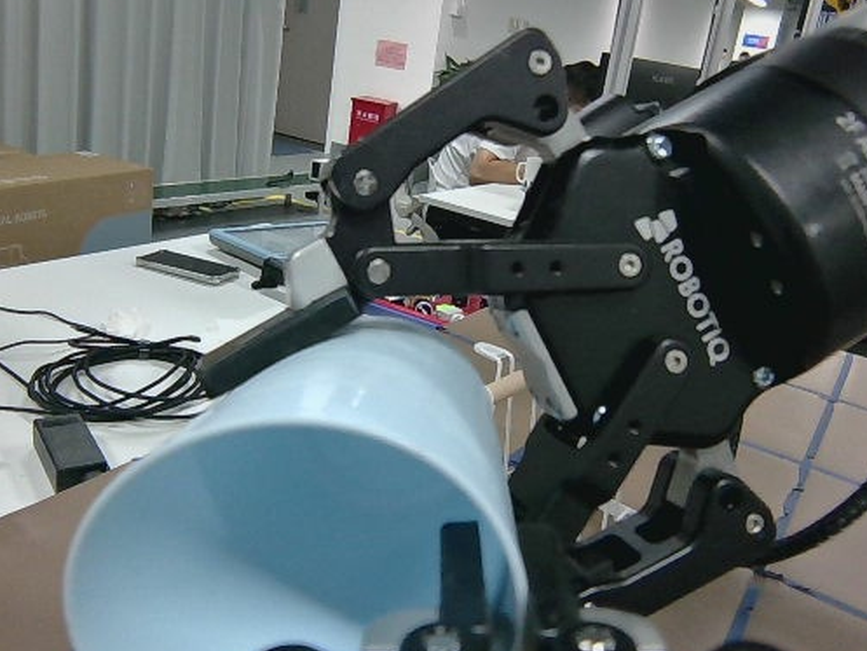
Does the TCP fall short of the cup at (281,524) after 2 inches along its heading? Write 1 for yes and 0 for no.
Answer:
0
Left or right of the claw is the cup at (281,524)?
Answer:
Left
